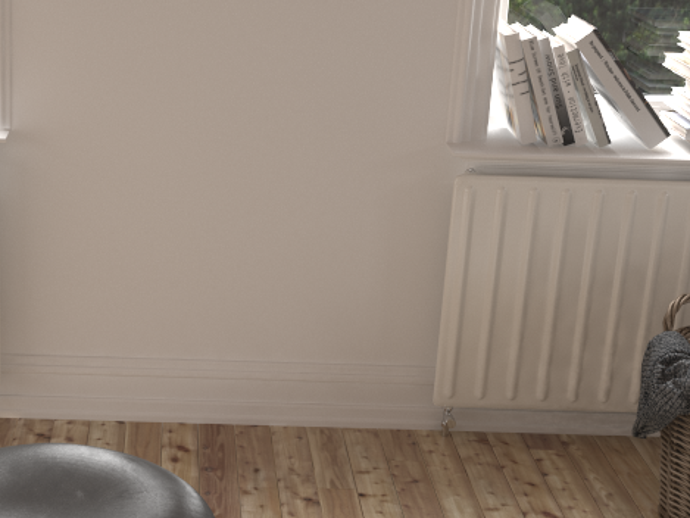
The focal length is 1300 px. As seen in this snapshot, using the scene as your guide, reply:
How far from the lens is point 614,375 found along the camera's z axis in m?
2.96

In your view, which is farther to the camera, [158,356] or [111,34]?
[158,356]

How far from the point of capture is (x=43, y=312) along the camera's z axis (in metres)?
2.84

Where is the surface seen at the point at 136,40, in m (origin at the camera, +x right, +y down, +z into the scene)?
(-0.43, -0.45, 2.66)

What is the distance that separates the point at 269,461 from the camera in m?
2.81

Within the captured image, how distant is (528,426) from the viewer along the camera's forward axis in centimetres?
304

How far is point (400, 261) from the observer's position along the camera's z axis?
2.89 meters

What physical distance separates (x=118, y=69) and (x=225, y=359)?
700 mm

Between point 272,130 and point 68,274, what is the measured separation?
550 millimetres

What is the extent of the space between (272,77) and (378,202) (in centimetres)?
36

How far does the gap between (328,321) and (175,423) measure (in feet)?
1.36

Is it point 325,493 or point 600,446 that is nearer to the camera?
point 325,493

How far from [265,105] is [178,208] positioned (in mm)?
292

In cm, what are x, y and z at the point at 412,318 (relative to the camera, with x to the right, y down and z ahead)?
(15, 13, 294)

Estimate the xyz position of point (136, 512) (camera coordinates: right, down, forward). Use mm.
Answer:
(-283, 343, 1765)

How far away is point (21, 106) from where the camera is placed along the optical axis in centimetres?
268

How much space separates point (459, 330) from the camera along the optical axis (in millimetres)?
2879

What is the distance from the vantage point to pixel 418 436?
299 centimetres

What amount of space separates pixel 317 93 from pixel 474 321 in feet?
1.97

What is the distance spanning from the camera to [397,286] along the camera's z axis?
291cm
